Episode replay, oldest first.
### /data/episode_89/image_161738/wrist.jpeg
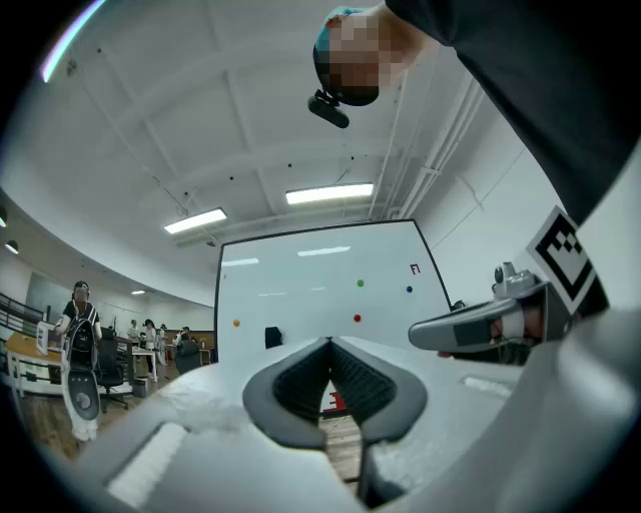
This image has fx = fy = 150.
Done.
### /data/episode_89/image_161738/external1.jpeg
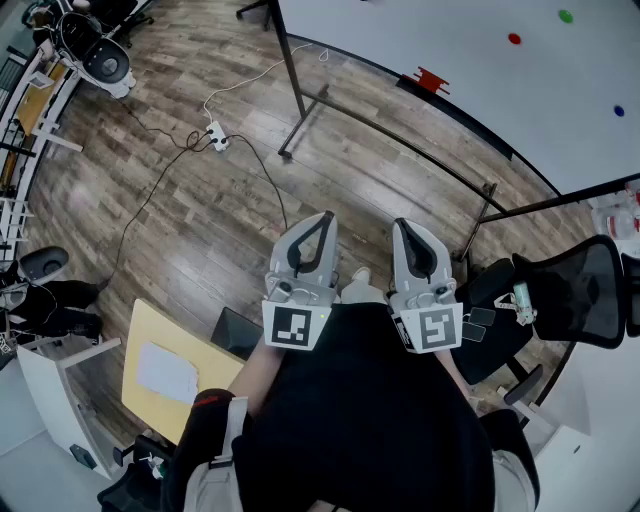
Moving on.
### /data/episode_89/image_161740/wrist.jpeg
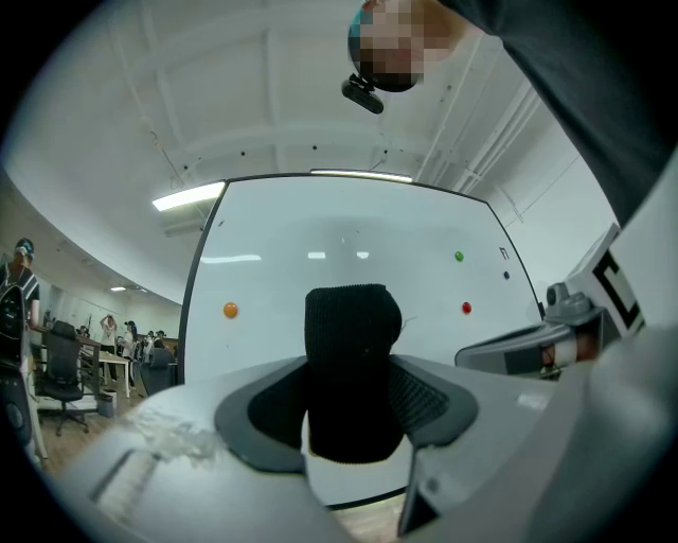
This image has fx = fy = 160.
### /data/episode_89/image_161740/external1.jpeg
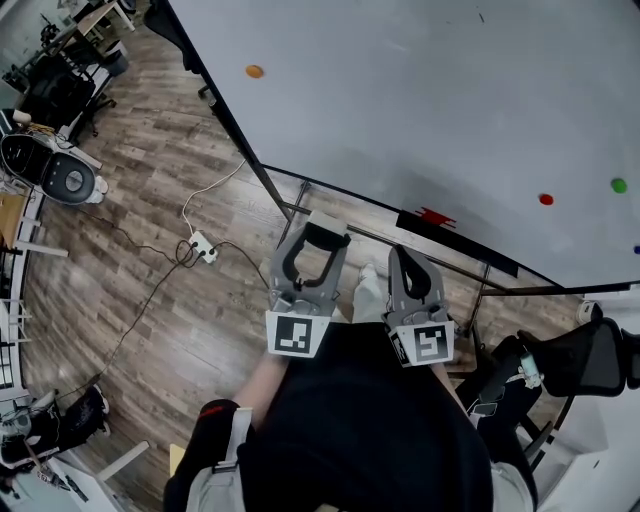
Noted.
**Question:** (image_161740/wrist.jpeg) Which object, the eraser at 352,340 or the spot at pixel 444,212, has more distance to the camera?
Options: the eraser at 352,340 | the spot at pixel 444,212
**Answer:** the spot at pixel 444,212

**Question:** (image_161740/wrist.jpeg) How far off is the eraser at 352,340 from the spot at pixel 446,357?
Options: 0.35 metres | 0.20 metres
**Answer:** 0.35 metres

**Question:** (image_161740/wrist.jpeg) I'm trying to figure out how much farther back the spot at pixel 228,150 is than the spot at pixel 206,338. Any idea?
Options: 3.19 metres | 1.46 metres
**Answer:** 1.46 metres

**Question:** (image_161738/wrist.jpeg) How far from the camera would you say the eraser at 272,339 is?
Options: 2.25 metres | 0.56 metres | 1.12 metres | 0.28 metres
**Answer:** 0.56 metres

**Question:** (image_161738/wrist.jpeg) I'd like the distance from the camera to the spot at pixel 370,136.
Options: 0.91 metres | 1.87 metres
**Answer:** 1.87 metres

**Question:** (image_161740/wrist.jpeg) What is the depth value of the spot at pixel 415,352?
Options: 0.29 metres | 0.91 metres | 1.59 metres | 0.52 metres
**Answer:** 0.29 metres

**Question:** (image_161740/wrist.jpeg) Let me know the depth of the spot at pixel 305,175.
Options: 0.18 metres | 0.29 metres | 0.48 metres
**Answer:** 0.48 metres

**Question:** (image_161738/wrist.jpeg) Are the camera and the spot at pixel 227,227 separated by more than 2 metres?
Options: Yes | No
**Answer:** Yes

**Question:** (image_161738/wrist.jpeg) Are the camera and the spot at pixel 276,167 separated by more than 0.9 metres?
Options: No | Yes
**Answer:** Yes

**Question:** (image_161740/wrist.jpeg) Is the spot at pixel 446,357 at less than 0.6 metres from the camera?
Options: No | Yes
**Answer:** Yes

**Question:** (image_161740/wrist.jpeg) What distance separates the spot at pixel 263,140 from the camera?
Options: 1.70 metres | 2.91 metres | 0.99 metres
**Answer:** 1.70 metres

